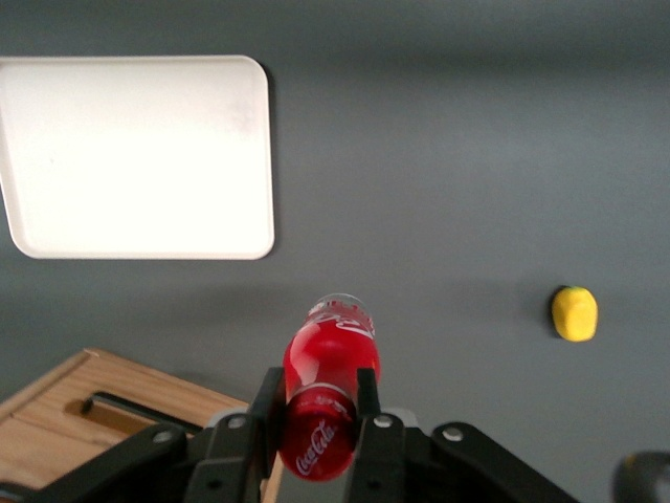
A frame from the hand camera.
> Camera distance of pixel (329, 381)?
168 mm
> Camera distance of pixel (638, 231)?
560 mm
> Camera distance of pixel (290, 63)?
517 mm
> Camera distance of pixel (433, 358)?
613 mm
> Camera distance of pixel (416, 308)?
594 mm
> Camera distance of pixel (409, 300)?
591 mm
